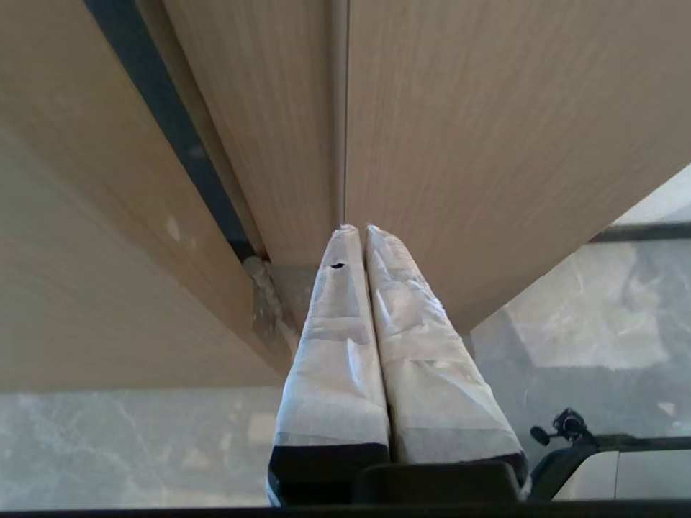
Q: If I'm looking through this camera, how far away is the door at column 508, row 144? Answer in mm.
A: 226 mm
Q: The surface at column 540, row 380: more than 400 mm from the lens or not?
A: Yes
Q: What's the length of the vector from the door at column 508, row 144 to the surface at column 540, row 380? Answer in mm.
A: 567 mm
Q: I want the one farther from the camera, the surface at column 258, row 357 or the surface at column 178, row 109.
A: The surface at column 258, row 357
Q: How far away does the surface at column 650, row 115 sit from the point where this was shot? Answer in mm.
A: 210 mm
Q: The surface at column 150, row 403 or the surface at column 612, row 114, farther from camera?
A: The surface at column 150, row 403
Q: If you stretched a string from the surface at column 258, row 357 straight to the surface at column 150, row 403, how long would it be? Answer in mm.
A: 348 mm
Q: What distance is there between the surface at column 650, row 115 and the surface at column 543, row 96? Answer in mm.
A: 54 mm
